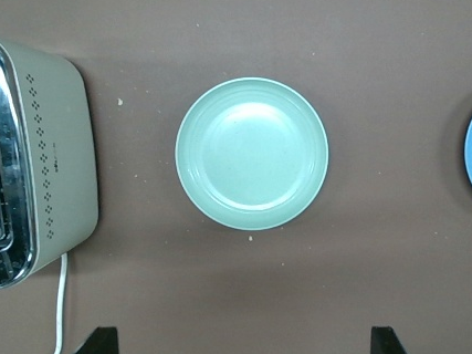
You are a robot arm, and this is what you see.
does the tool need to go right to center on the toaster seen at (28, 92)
No
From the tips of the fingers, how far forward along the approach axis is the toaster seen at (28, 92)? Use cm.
25.9 cm along the approach axis.
